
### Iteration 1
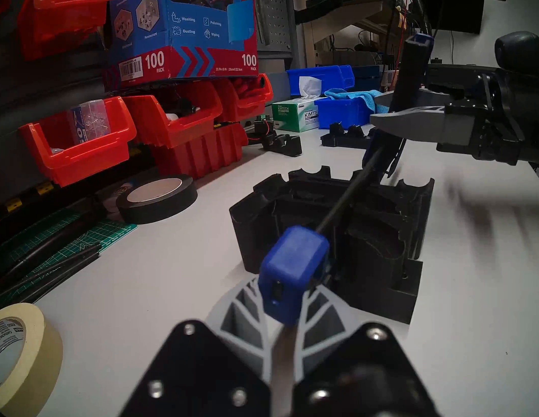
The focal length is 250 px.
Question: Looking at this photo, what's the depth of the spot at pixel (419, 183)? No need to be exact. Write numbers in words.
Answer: thirty centimetres

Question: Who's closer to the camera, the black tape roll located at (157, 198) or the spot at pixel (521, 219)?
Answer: the spot at pixel (521, 219)

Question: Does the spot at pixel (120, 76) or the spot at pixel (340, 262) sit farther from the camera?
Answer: the spot at pixel (120, 76)


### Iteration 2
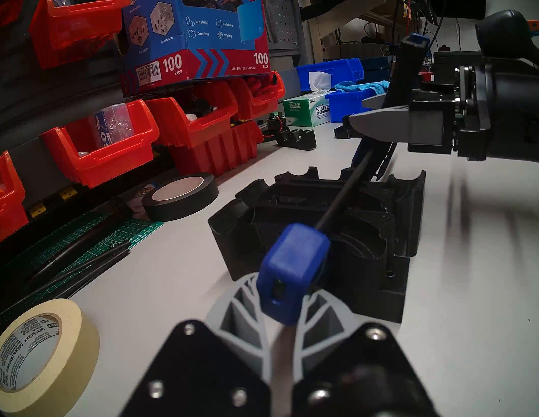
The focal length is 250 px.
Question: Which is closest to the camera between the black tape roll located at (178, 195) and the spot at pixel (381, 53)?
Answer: the black tape roll located at (178, 195)


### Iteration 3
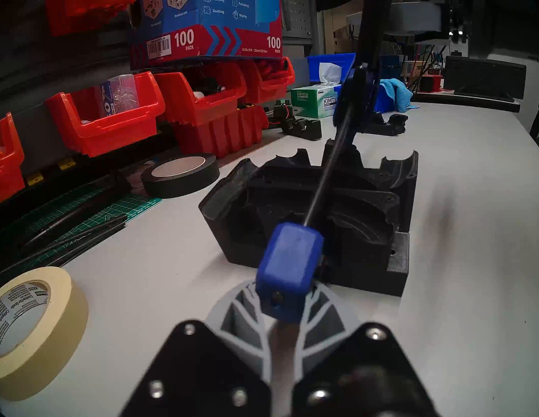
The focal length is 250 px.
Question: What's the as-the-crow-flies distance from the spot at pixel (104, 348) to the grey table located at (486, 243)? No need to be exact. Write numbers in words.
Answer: twenty-nine centimetres


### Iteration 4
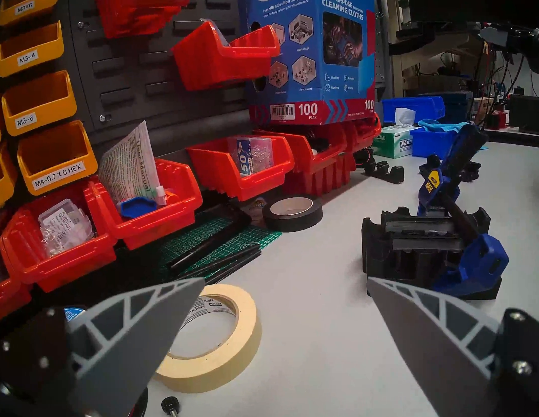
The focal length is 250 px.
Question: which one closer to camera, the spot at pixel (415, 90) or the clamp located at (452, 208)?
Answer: the clamp located at (452, 208)

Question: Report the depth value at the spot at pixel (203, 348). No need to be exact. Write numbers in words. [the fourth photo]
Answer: twenty-three centimetres

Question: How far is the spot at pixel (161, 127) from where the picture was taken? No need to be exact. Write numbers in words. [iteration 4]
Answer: forty-three centimetres

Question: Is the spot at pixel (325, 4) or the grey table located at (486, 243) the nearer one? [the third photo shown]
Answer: the grey table located at (486, 243)

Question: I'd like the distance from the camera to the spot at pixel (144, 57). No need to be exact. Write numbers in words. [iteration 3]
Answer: thirty-four centimetres

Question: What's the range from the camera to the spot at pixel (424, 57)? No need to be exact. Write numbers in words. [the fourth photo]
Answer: ninety-three centimetres

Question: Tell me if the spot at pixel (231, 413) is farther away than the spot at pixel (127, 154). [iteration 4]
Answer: nope

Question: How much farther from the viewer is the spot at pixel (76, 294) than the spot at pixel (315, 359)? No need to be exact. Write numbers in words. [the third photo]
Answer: ten centimetres

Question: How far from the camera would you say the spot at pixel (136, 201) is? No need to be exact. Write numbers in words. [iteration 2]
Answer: forty-one centimetres

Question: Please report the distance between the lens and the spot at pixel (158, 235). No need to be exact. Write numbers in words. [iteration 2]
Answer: thirty centimetres

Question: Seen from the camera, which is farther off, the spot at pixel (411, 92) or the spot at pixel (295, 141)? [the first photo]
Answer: the spot at pixel (295, 141)

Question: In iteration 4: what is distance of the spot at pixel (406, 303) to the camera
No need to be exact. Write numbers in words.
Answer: eight centimetres

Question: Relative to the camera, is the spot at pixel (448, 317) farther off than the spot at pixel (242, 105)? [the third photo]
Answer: nope

